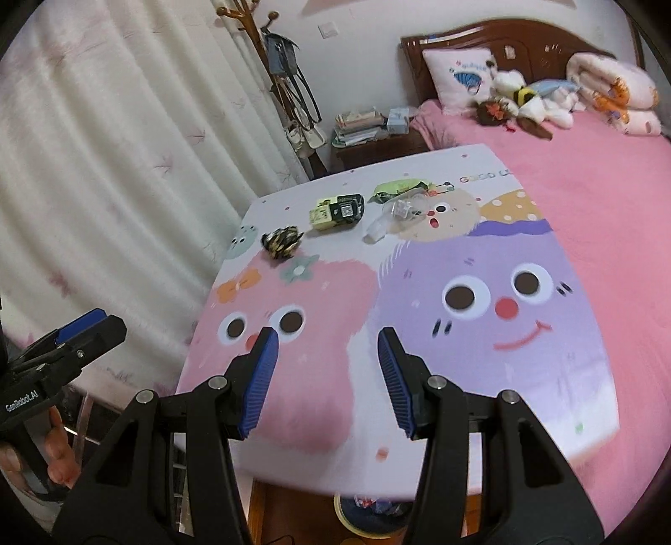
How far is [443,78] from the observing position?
3.020 feet

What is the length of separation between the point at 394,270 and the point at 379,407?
200 mm

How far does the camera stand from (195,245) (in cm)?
56.4

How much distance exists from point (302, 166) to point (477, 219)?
42.57 inches

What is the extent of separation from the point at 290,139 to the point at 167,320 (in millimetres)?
1011

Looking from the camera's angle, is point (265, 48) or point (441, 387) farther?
point (265, 48)

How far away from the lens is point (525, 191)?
0.37m

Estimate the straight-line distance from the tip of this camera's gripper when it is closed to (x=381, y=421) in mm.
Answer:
191

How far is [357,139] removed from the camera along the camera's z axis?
117.6 centimetres

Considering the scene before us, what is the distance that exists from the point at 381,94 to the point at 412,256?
1.32 m

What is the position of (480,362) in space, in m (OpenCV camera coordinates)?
(0.173, 0.112, 0.244)

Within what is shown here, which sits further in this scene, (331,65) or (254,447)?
(331,65)

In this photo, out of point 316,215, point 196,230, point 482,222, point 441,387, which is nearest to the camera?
point 441,387

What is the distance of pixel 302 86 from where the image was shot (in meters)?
1.11

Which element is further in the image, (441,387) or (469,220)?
(469,220)

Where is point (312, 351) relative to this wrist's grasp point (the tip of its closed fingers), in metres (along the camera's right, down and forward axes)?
(-0.024, 0.084, 0.213)

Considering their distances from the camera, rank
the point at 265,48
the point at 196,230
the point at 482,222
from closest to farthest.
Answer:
the point at 482,222 < the point at 196,230 < the point at 265,48

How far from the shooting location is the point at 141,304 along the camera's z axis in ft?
1.38

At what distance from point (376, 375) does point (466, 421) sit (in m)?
0.25

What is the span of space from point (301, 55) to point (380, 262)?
1.40 metres

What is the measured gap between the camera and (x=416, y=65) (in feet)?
3.36

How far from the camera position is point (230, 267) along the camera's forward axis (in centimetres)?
55.8

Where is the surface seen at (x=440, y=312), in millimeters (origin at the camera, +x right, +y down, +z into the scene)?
(142, 62, 306)

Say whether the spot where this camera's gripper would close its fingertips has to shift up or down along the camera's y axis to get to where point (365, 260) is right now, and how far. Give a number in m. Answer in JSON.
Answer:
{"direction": "up", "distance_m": 0.043}

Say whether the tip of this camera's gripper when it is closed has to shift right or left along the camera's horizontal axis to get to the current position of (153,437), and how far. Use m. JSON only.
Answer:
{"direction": "left", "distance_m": 0.052}

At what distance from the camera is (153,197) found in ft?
1.52

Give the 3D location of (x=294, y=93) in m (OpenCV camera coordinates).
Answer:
(-0.175, -0.855, 1.086)
